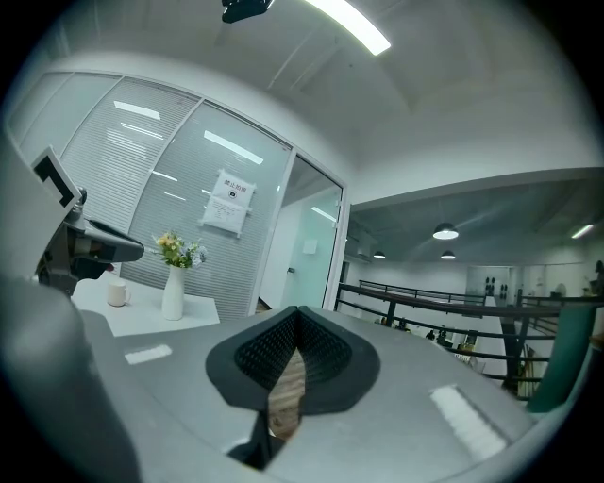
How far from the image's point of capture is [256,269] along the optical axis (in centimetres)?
118.2

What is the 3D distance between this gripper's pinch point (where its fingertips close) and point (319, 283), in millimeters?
1786

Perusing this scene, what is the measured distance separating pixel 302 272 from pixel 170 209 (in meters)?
1.77

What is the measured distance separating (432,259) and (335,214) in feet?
15.48

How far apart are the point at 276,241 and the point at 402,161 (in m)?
2.37

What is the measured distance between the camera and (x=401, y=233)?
406.4 cm

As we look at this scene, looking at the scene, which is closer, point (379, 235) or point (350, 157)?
point (350, 157)

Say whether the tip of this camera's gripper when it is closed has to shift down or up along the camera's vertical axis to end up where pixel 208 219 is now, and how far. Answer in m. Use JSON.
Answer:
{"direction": "up", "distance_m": 0.190}

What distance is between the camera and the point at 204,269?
0.94m

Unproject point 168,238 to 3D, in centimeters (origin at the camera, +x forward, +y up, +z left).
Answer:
(42.2, -0.2, 49.7)

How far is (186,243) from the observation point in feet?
1.59

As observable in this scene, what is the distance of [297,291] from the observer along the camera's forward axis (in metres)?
2.06

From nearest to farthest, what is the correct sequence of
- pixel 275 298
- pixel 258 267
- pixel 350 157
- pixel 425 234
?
1. pixel 258 267
2. pixel 350 157
3. pixel 275 298
4. pixel 425 234

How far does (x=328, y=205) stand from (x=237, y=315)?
5.872 feet

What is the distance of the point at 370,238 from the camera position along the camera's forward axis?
4865 millimetres

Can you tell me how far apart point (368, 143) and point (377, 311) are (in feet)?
8.03

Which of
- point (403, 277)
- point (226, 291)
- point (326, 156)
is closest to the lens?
point (226, 291)

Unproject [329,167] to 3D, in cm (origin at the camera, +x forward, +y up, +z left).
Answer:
(174.2, 92.5, -38.8)

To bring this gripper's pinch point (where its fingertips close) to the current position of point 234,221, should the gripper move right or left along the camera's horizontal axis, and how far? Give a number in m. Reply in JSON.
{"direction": "left", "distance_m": 0.520}

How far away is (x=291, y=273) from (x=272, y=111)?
89.06 inches

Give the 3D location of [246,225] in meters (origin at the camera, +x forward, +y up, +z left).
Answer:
(1.143, 0.097, 0.448)

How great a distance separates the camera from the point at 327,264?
5.816 feet

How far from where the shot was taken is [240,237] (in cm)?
110.9

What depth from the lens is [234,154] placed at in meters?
1.07

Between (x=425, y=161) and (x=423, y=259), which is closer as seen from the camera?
(x=425, y=161)

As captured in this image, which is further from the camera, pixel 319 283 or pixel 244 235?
pixel 319 283

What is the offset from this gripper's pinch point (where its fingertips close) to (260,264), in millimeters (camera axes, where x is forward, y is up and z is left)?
(1080, -180, 332)
